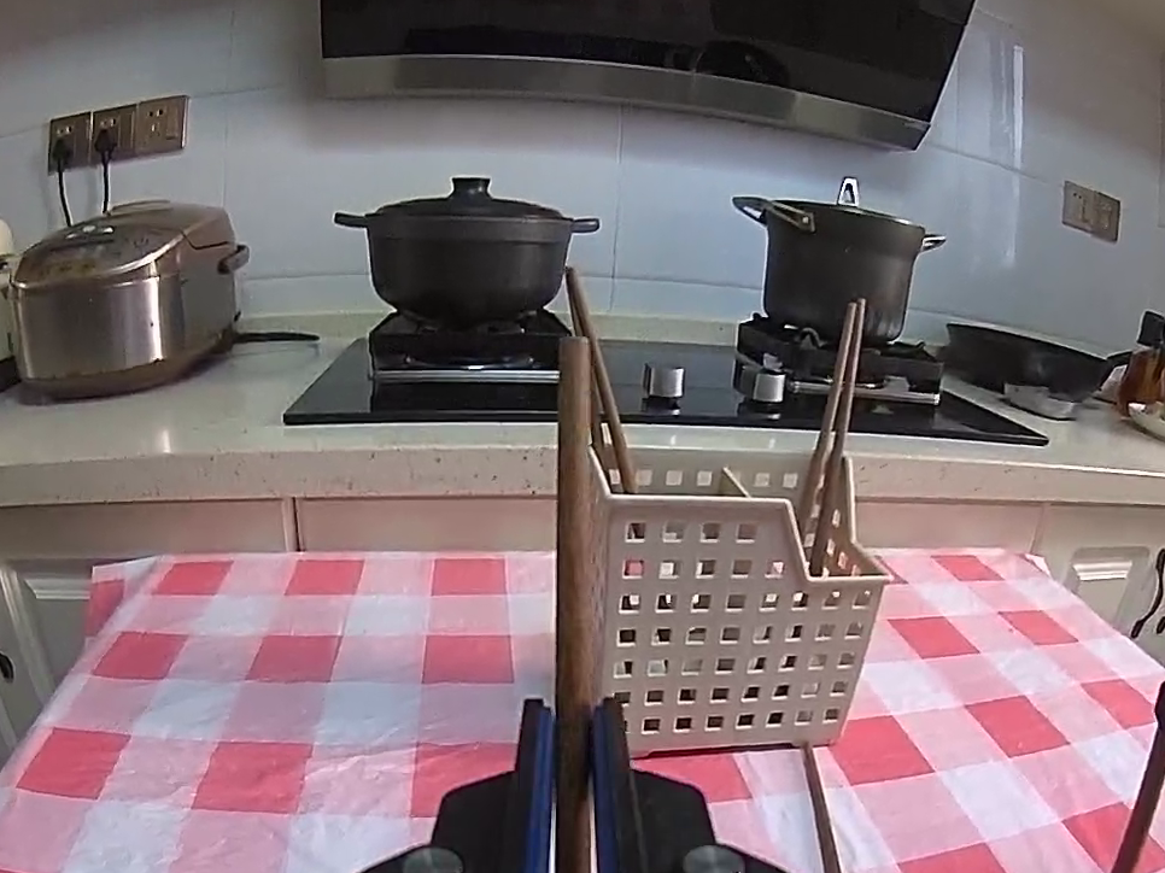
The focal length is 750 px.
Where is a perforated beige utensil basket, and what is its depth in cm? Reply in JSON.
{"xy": [727, 649], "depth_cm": 35.3}
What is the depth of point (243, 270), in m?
1.003
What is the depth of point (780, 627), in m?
0.350
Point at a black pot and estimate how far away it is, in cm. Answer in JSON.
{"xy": [466, 257], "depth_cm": 70.8}
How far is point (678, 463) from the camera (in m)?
0.394
